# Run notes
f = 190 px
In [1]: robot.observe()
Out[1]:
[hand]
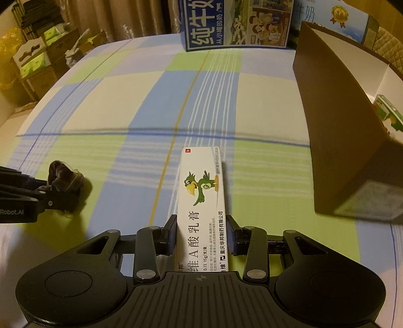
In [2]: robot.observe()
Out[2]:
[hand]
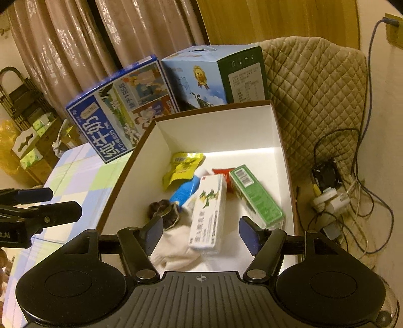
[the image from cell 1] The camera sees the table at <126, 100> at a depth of 286 mm.
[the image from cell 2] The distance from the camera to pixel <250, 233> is 103 mm.
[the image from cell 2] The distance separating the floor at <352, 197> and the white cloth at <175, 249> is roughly 687 mm.
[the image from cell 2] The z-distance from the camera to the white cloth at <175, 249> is 253 mm.
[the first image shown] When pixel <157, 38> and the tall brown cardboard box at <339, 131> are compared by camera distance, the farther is pixel <157, 38>.
